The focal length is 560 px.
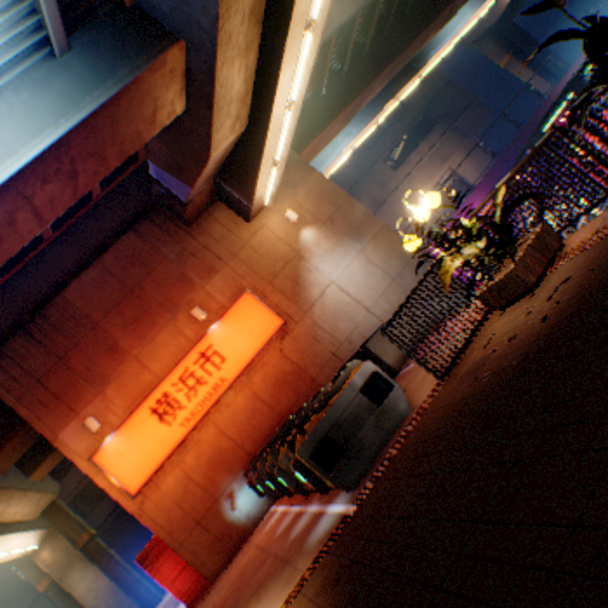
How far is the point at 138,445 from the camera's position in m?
15.2

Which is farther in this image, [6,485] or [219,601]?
[6,485]

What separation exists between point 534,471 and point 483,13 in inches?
1637

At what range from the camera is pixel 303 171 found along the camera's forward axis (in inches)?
771

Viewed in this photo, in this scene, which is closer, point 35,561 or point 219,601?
point 219,601

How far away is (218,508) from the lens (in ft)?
50.1

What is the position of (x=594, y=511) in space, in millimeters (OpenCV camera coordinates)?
(1634, 1172, 3163)

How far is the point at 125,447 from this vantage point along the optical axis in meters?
15.2

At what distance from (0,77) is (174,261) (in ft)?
27.0

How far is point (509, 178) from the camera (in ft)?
27.3

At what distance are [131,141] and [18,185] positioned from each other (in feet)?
9.53

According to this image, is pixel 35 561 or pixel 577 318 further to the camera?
pixel 35 561

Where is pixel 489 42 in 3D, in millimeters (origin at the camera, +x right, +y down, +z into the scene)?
(14012, -19829, 43270)

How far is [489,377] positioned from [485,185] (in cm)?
2158

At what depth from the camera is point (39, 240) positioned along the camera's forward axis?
47.7 feet

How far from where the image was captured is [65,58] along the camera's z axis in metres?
10.3

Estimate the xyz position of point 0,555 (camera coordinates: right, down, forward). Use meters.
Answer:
(-11.33, 9.39, 20.15)

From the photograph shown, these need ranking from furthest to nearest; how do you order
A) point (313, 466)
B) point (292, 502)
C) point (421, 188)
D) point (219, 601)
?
point (421, 188), point (292, 502), point (219, 601), point (313, 466)

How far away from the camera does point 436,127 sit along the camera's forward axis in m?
53.8

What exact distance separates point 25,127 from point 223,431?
31.6 ft

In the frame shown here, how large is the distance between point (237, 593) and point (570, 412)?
8.67 m

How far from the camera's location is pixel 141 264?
17.3 meters

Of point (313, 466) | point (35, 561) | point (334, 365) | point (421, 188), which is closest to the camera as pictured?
point (313, 466)
